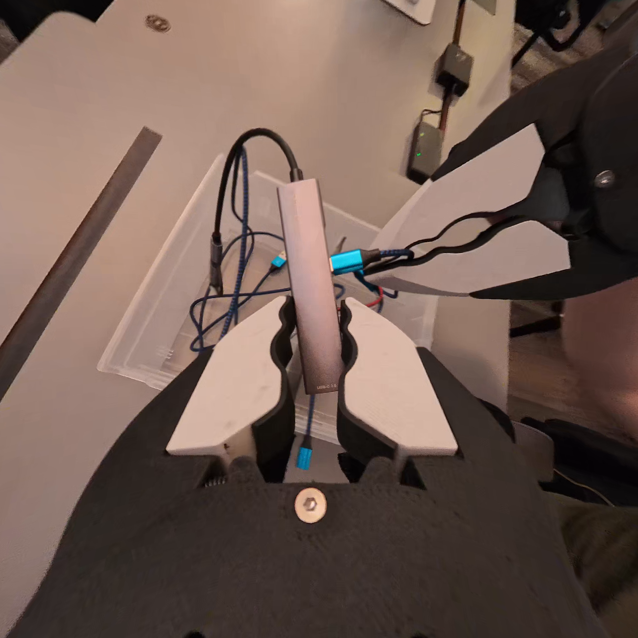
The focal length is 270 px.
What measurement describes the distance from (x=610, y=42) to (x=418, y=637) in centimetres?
455.9

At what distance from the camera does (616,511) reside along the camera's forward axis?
41.6cm

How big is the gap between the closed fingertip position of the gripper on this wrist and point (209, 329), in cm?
20.6

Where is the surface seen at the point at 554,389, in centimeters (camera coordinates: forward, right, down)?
(138.9, 122.3, 36.8)

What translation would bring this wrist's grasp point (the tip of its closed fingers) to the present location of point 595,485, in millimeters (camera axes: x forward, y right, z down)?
(396, 558, 344)

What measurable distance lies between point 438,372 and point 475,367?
1.244ft

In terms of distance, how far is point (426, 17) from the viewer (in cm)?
63.3

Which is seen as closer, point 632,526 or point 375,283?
point 375,283

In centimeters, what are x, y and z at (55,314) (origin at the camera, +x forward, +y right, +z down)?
(26.9, -26.4, -0.5)

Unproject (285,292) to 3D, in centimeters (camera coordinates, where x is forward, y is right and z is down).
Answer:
(34.3, -4.3, -3.3)

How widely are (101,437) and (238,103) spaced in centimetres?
46.6

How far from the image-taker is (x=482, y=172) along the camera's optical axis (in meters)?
0.12

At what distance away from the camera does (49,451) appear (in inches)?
9.55

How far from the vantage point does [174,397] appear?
0.08 metres

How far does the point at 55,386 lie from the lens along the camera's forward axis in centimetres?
25.5

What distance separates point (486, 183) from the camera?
0.12 m

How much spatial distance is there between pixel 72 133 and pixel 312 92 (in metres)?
0.37

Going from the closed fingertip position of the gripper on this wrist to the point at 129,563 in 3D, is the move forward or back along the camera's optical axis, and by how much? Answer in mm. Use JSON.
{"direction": "back", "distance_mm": 101}

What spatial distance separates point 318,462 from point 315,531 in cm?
29.0

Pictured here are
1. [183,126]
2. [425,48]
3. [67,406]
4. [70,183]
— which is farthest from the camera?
[425,48]

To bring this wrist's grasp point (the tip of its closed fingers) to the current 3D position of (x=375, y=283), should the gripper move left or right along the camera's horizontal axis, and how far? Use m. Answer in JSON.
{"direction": "right", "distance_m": 0.033}

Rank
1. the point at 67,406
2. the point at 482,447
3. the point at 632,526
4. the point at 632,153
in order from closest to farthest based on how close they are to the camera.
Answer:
the point at 482,447, the point at 632,153, the point at 67,406, the point at 632,526

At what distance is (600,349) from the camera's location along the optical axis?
0.24 meters

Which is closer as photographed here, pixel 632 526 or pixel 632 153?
pixel 632 153

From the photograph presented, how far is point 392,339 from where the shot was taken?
98 millimetres

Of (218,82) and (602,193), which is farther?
(218,82)

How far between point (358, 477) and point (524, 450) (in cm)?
42.3
